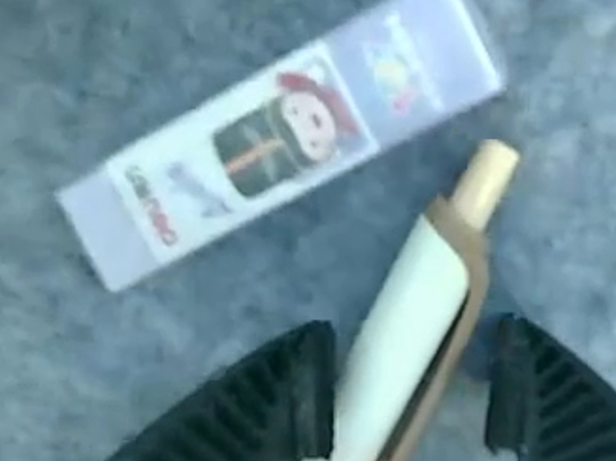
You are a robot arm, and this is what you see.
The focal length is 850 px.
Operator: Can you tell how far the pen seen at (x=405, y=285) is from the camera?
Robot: roughly 0.125 m
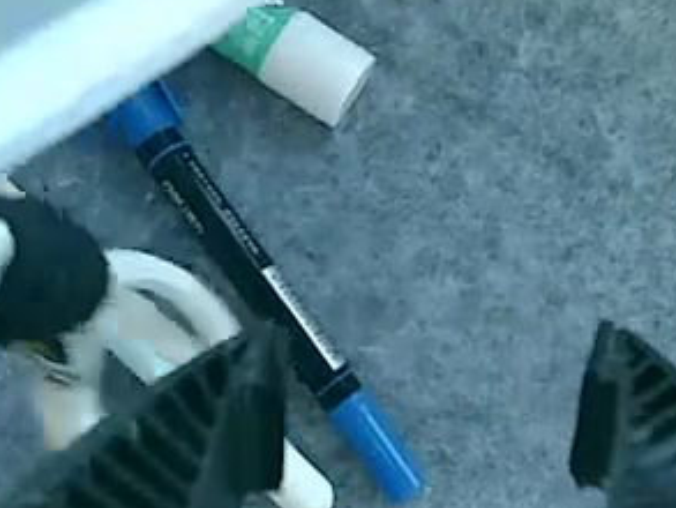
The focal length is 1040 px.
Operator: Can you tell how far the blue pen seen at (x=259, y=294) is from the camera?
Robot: roughly 0.236 m
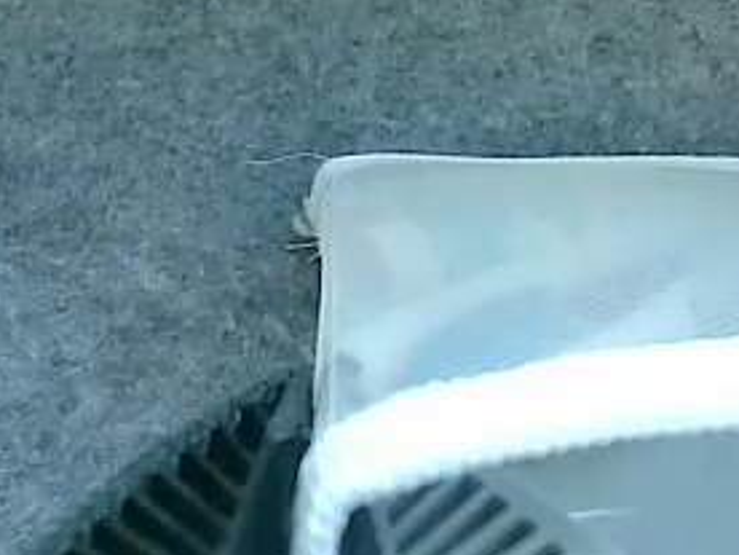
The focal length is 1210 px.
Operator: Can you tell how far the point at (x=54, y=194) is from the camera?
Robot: roughly 0.275 m
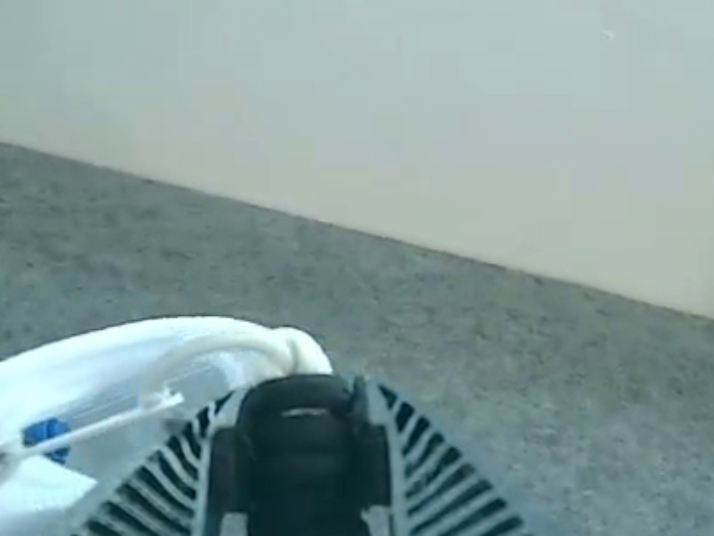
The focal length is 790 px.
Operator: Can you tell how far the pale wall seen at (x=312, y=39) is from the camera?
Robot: roughly 0.439 m
